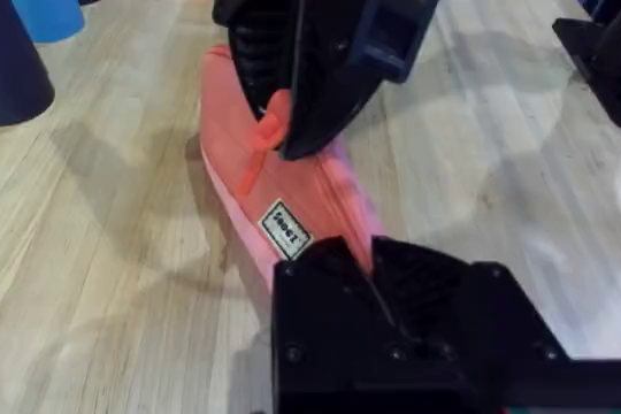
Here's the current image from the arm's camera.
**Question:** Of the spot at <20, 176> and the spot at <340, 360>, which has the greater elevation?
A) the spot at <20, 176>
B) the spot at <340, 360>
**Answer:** B) the spot at <340, 360>

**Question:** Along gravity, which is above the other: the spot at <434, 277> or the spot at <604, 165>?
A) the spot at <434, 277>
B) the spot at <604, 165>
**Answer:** A) the spot at <434, 277>

